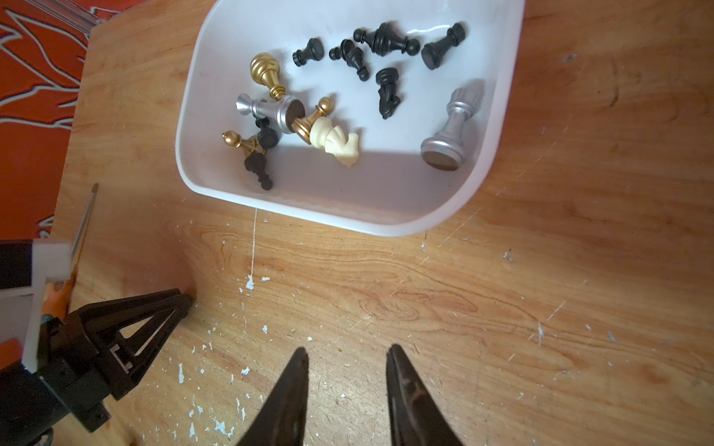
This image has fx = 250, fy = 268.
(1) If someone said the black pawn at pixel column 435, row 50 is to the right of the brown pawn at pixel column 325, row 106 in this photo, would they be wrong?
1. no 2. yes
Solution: 1
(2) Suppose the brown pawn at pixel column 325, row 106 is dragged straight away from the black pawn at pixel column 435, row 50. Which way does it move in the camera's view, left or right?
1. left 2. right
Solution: 1
